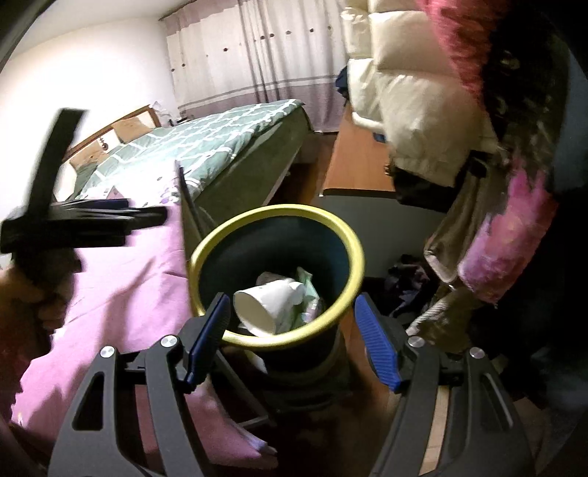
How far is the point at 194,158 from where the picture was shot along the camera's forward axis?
1.015 metres

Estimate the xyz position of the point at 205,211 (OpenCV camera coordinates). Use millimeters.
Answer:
(-322, -109, 804)

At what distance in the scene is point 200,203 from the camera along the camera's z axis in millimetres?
792

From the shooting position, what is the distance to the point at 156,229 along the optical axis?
0.291 meters

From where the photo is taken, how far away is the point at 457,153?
18.8 cm

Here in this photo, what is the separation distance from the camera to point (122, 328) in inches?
6.79

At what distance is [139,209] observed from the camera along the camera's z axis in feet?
0.512

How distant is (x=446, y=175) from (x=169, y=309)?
1.105ft

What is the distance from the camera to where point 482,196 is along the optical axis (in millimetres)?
186

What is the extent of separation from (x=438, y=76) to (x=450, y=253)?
22.2 centimetres

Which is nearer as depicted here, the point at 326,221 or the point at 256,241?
the point at 326,221

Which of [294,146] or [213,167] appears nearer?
[213,167]

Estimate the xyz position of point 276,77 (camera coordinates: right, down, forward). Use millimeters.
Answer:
(-187, -2054, 2313)

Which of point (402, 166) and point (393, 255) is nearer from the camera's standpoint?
point (402, 166)

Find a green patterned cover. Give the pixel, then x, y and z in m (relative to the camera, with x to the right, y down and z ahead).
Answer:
(206, 143), at (-0.514, -0.586, 1.204)

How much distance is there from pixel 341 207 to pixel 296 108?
1.525 m

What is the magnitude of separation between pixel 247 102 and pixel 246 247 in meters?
2.963

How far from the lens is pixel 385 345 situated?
0.073 metres
